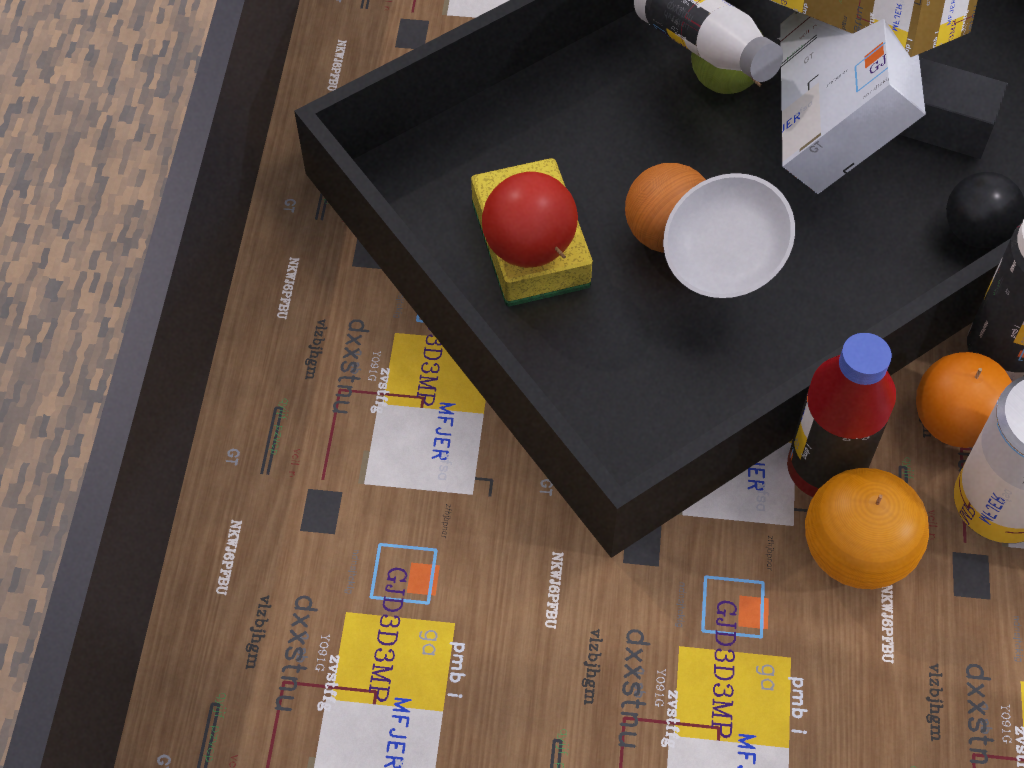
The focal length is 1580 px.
Tell me the distance from the camera to the bottle @ (715, 34). No need to be exact.
roughly 117 centimetres
Not the pixel distance, the real one: how far is the bowl @ (729, 235) from the bottle @ (715, 34)? No need to be exact.
roughly 16 centimetres
how far away is the bowl @ (729, 235) from the camera in this shot
No need to be exact.
roughly 113 centimetres
Could you check which is nearer to the camera, pixel (433, 554) or pixel (751, 160)?
pixel (433, 554)
Compute the depth of the box @ (842, 96) in camera coordinates. No need to be exact.
roughly 114 centimetres
